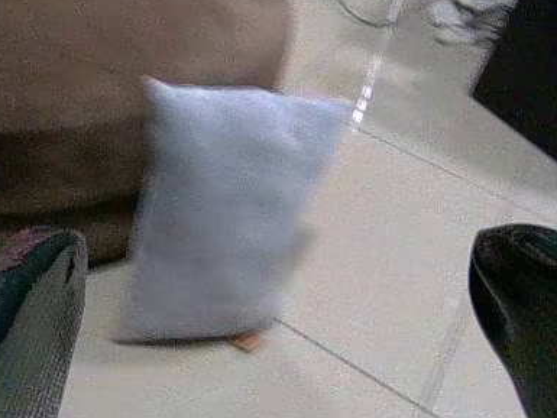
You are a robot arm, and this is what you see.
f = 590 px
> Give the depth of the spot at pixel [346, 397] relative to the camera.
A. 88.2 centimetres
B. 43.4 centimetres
A
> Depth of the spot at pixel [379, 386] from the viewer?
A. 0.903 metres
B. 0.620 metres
A
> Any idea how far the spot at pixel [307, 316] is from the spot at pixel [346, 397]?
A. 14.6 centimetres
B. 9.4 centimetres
A
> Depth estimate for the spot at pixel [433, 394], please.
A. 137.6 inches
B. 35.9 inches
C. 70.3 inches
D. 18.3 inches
B
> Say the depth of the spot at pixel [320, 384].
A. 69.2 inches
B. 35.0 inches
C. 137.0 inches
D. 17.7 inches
B
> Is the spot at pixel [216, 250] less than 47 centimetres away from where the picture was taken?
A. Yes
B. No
B
